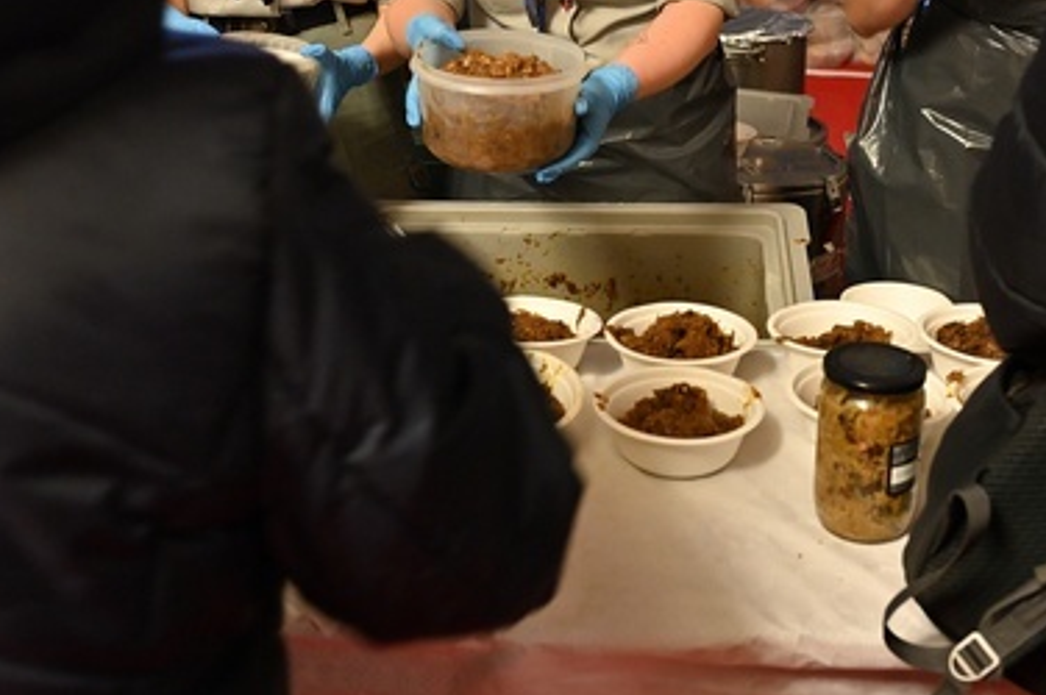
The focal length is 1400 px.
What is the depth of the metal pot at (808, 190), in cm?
334.3
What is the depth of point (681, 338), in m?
1.837
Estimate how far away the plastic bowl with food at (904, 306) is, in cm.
200.6
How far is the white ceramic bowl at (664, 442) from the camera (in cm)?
163.1
